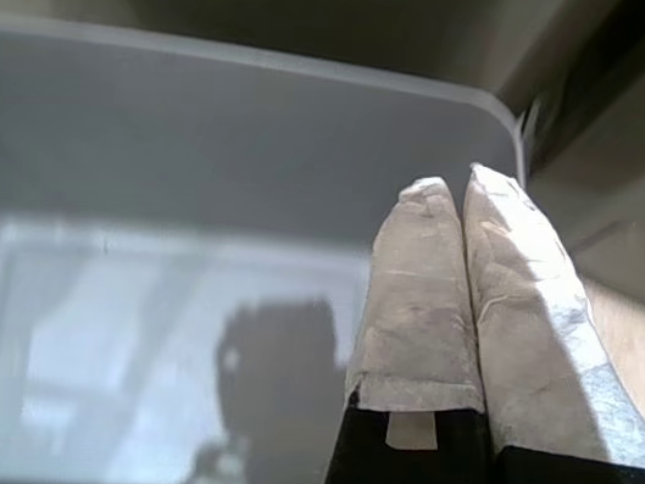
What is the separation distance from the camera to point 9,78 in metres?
0.474

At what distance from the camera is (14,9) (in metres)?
0.628

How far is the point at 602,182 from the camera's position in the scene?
56.2 centimetres

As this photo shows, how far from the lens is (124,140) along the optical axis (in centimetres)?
54.3

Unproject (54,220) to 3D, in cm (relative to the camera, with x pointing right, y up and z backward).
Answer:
(-22.1, 1.9, -67.6)

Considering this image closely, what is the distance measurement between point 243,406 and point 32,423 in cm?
16.4

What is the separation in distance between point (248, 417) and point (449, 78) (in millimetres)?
325

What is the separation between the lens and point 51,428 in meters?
0.646

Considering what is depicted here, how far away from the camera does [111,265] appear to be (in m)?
0.687

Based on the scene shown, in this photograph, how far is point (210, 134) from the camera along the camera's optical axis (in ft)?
1.718

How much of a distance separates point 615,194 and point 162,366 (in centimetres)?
38.8

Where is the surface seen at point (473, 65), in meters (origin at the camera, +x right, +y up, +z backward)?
(0.101, 0.118, -0.519)

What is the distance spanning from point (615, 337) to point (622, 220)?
0.179 meters

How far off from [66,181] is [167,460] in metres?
0.235

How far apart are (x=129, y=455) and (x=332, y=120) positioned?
33.5 cm

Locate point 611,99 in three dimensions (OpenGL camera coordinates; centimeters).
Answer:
(19.1, 9.5, -50.5)

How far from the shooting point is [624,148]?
0.520 m

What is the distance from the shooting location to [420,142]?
1.607 ft
